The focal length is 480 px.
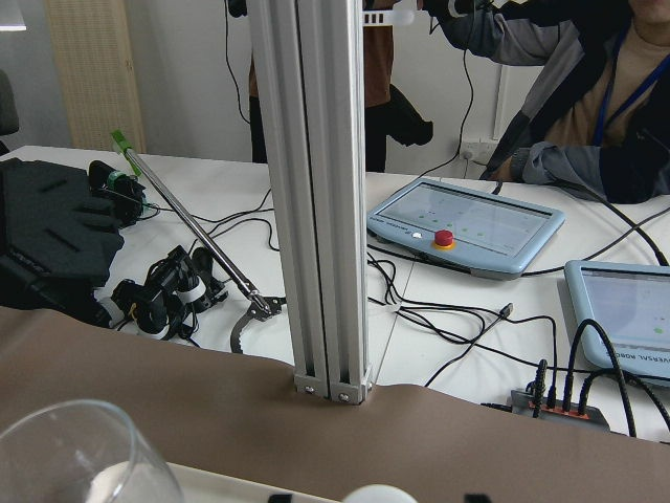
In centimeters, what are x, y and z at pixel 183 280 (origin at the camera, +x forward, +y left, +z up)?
(62.8, 19.8, -3.9)

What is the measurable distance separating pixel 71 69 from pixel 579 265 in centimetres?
247.2

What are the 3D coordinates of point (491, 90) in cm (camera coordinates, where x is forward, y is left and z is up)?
(214.6, -68.8, 70.6)

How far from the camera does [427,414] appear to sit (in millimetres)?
419

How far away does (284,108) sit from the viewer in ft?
1.007

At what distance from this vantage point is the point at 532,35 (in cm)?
120.0

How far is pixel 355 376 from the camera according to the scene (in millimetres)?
417

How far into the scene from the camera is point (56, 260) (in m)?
0.643

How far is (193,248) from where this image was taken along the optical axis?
0.879m

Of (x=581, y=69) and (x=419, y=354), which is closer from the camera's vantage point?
(x=419, y=354)

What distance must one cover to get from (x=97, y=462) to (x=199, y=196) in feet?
2.995

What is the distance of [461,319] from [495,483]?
0.328 metres

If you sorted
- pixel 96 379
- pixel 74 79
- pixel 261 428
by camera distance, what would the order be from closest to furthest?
pixel 261 428, pixel 96 379, pixel 74 79

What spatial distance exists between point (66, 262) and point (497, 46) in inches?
44.69

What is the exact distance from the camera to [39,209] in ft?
2.278

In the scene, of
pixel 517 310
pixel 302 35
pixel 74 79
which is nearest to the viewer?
pixel 302 35

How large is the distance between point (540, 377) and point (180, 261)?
1.459 feet

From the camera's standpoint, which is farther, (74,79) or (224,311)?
(74,79)

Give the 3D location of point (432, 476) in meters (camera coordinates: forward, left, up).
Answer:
(0.376, -0.075, -0.176)

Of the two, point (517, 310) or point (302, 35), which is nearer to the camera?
point (302, 35)

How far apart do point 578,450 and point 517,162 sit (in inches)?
30.96

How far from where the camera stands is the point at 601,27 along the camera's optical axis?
41.05 inches

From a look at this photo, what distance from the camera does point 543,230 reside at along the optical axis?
0.802 m
